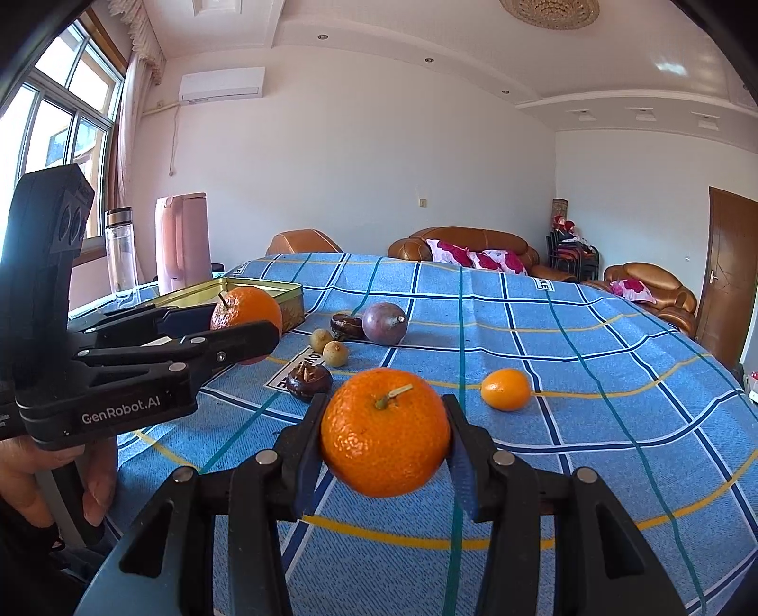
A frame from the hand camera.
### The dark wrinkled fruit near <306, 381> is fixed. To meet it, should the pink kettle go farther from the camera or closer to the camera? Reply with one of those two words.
closer

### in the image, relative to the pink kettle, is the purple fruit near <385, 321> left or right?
right

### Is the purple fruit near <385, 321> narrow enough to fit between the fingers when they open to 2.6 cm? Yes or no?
No.

